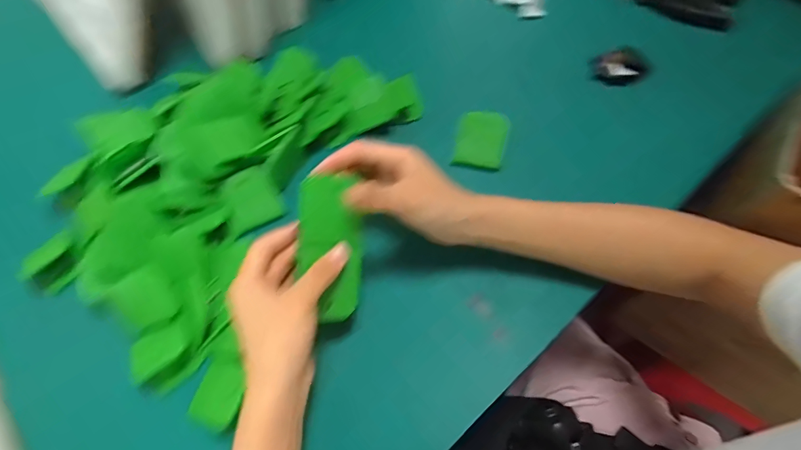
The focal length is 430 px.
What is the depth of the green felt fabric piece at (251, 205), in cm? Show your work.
Opposite edges: (228, 227), (283, 201)
True size ≈ 6.0 cm
Size in pixels = √((283 − 228)² + (227 − 201)²) = 61 px
Depth = focal length × true size ÷ size in pixels = 430 × 6.0 ÷ 61 = 42.3 cm
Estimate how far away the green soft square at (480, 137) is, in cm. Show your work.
Opposite edges: (487, 111), (477, 168)
True size ≈ 6.0 cm
Size in pixels = √((487 − 477)² + (168 − 111)²) = 58 px
Depth = focal length × true size ÷ size in pixels = 430 × 6.0 ÷ 58 = 44.5 cm
